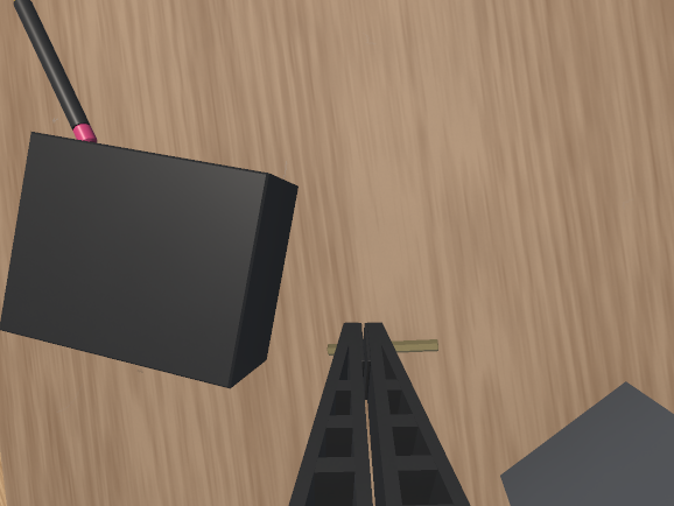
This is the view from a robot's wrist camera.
Of the box @ (148, 258) and the pen @ (51, 65), the lower depth value goes to the box.
Of the surface at (511, 113) and the surface at (6, 148), nearest the camera position is the surface at (511, 113).
Of the pair the surface at (5, 50) and the surface at (496, 197), the one farther out is the surface at (5, 50).
The actual distance between the pen @ (51, 65) and the box @ (148, 258) is close to 0.112 meters.
The estimated depth of the surface at (51, 332) from the camera is 0.167 meters.
The estimated depth of the surface at (307, 201) from the camera is 0.188 meters.
